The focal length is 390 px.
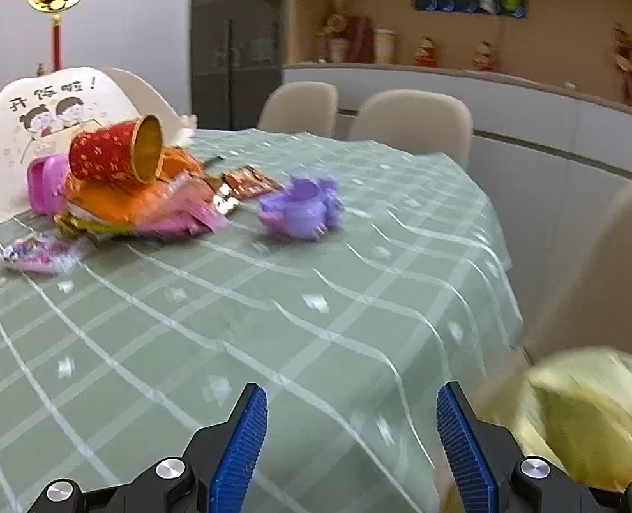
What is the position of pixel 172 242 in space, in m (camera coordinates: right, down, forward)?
(-0.139, -0.015, 0.366)

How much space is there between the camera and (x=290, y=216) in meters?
0.341

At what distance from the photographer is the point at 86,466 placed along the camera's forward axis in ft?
0.475

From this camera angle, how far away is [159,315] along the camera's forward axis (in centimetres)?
25.8

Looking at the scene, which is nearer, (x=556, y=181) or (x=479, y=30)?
(x=556, y=181)

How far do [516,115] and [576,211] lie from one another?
36.0 cm

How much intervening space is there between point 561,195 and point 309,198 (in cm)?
104.6

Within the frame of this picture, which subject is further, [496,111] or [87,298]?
[496,111]

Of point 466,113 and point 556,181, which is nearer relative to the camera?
point 466,113

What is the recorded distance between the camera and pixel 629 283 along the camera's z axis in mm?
431

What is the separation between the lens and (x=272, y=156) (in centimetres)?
70.2

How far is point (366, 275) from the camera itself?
1.000 feet

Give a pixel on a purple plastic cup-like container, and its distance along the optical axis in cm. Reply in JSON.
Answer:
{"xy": [300, 207], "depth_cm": 34.0}

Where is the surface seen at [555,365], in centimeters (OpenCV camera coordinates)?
(19.8, 8.8, 27.5)

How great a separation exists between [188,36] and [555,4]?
1.979 metres

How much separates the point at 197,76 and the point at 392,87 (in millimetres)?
1334

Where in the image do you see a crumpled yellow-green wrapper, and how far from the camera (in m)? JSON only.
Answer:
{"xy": [606, 427], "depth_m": 0.226}

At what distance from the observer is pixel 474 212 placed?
446 mm

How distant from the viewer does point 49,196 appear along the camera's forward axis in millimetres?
398

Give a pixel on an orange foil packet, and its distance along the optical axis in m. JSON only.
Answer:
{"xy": [127, 198], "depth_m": 0.339}
